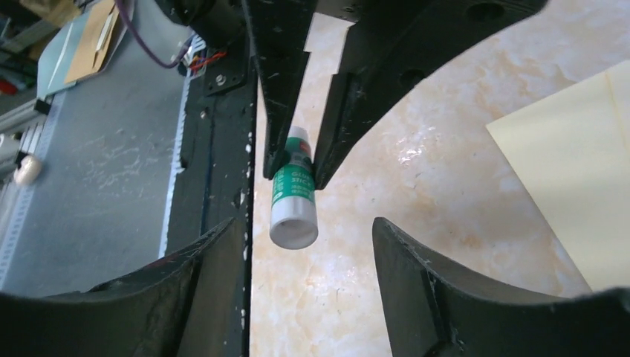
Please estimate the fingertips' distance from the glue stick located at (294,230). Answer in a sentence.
The distance separating the glue stick located at (294,230) from the fingertips is 2.2 centimeters.
